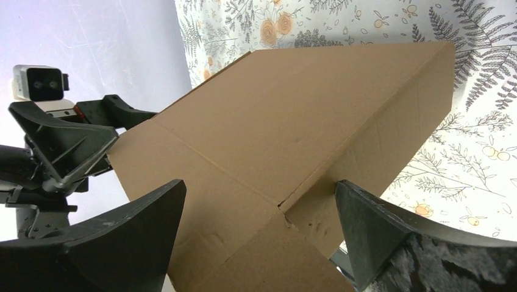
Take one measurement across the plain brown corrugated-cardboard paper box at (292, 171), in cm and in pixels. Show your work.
True size ~ 22.7 cm
Endpoints: (119, 179), (404, 166)
Size in pixels = sqrt((404 - 119)**2 + (179 - 166)**2) = 285 px
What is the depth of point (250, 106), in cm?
23.5
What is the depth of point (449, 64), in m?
0.199
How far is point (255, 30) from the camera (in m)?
0.433
